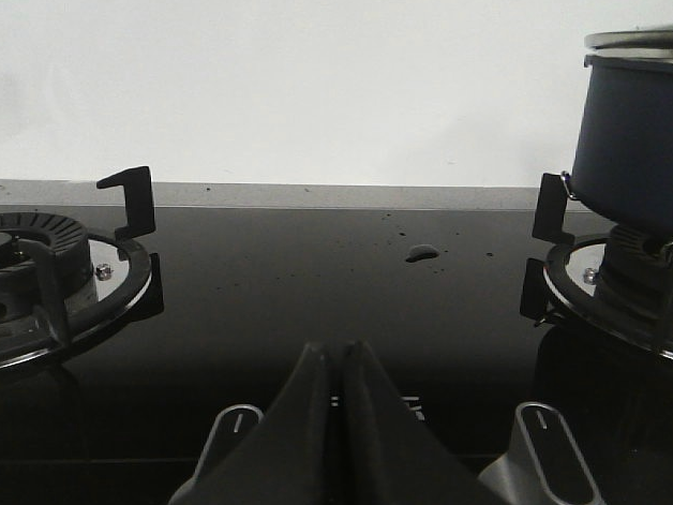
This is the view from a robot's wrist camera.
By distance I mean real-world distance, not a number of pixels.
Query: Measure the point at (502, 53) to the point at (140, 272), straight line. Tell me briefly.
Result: The distance is about 40.0 centimeters.
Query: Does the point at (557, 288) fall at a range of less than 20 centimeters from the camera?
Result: Nope.
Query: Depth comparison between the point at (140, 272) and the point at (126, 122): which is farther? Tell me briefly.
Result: Probably the point at (126, 122).
